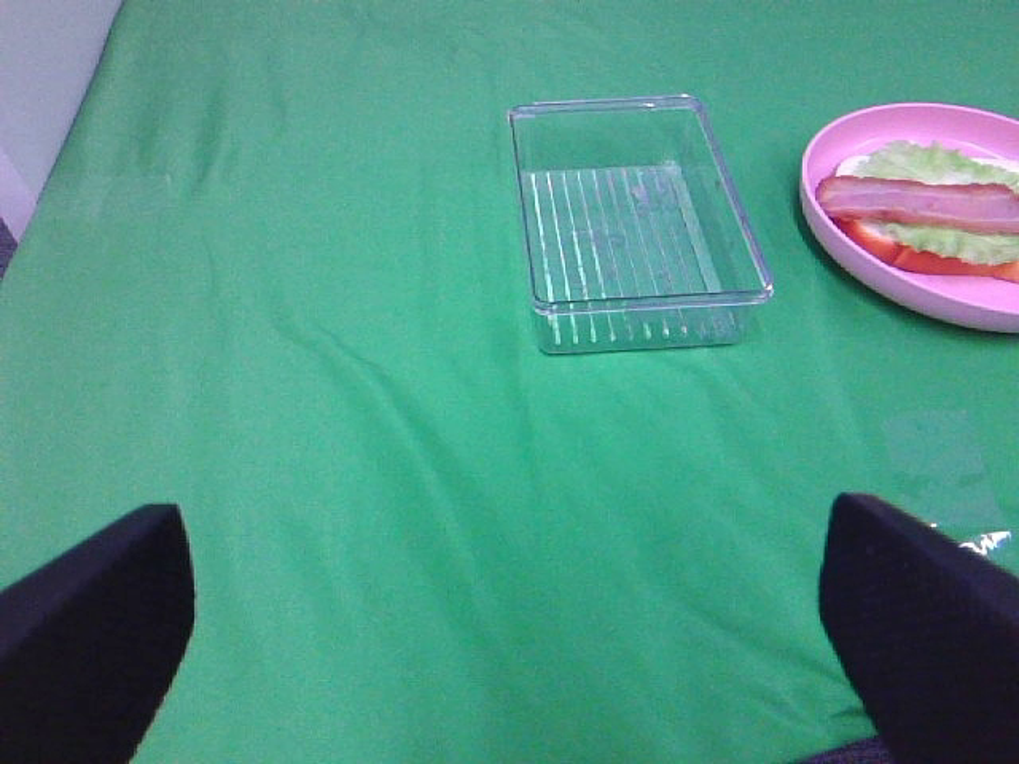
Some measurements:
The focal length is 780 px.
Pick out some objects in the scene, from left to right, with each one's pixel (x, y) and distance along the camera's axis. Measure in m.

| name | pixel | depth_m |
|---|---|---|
| bacon strip | [894, 253] | 0.491 |
| green lettuce leaf | [903, 159] | 0.538 |
| bacon strip | [978, 207] | 0.502 |
| pink plate | [979, 303] | 0.481 |

